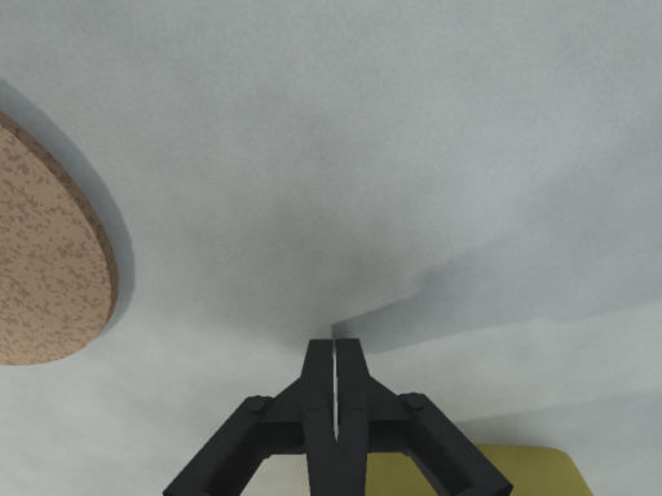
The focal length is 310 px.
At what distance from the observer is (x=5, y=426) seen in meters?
0.14

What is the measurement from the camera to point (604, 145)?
0.08 metres

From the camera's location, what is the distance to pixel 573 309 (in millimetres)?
102

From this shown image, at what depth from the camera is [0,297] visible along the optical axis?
9.8cm

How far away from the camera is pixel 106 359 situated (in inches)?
4.63

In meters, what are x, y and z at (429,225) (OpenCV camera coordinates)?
(0.028, -0.006, 0.088)

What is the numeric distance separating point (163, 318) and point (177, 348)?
1.4 cm

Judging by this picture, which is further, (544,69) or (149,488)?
(149,488)

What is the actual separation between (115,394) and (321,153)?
130 millimetres

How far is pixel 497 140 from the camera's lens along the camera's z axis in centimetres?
7.6

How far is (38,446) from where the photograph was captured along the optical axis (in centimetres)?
14.9

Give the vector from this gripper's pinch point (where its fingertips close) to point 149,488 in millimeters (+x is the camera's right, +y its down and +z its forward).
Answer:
(-99, 93, 61)

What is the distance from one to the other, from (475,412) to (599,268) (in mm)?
76

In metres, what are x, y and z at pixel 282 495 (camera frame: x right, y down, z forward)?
(-0.026, 0.135, 0.171)

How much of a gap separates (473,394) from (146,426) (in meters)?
0.14

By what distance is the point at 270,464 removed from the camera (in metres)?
0.15

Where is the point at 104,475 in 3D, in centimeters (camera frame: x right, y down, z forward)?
(-11.8, 11.9, 16.3)

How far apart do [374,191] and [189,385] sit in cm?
10.6

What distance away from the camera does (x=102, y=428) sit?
0.14 m

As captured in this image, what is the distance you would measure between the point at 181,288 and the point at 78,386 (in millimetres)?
74

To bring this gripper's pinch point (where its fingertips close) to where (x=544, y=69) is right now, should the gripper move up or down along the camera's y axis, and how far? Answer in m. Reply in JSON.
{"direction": "up", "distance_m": 0.076}
